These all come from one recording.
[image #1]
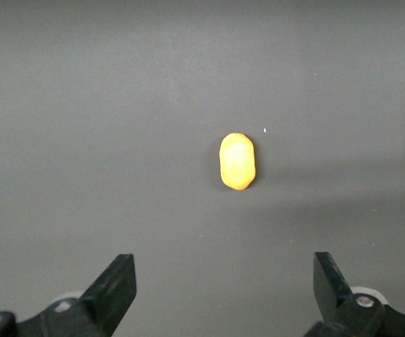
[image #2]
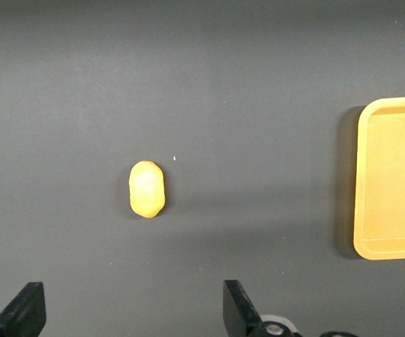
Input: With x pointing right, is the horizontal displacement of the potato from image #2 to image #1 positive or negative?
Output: positive
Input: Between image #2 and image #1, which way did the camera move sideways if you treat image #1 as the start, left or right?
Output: right
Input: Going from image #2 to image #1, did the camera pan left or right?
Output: left
